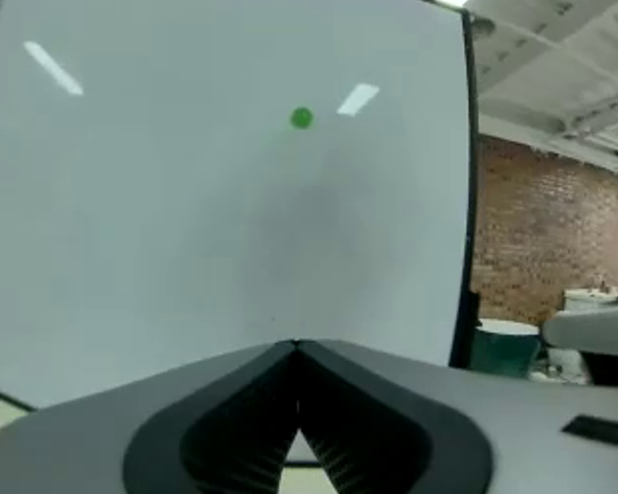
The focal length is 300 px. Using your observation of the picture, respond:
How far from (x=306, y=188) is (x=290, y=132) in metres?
0.09

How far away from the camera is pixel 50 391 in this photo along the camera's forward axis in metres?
0.39

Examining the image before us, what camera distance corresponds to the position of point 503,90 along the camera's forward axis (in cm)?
271.1

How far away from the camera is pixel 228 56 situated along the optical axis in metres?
0.40

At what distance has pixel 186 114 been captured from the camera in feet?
1.31

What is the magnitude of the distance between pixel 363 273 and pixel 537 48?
2.99 metres

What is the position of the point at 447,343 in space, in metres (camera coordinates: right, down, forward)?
(0.234, 0.170, 0.491)

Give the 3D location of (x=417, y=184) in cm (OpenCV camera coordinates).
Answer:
(17.7, -9.8, 46.5)

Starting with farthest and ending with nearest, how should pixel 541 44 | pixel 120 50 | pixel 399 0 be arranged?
pixel 541 44 > pixel 399 0 > pixel 120 50

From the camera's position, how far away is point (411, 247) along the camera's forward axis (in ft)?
1.54

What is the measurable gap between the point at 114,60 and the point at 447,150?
1.906ft

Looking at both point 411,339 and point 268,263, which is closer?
point 268,263

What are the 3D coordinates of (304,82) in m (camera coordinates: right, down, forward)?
(-0.007, -0.257, 0.425)

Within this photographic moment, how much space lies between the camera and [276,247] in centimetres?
43.2

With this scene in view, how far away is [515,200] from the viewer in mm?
3060

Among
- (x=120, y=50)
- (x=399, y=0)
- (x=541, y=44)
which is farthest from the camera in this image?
(x=541, y=44)

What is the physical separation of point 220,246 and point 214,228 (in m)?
0.03

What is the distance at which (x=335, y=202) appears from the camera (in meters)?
0.44

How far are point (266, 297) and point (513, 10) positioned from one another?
8.806ft

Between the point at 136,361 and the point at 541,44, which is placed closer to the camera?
the point at 136,361

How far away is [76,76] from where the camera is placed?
0.36m

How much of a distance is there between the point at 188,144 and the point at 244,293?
23.2 cm

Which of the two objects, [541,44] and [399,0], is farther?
[541,44]
